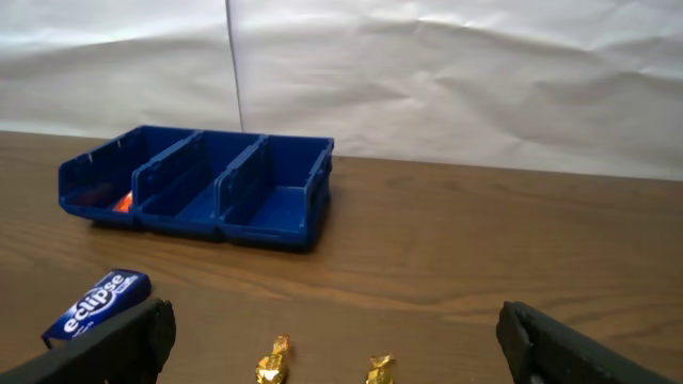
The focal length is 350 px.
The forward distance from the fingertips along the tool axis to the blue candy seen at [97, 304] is 13.0 centimeters.
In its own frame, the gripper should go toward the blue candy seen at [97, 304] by 20.1 centimeters left and 13.9 centimeters down.
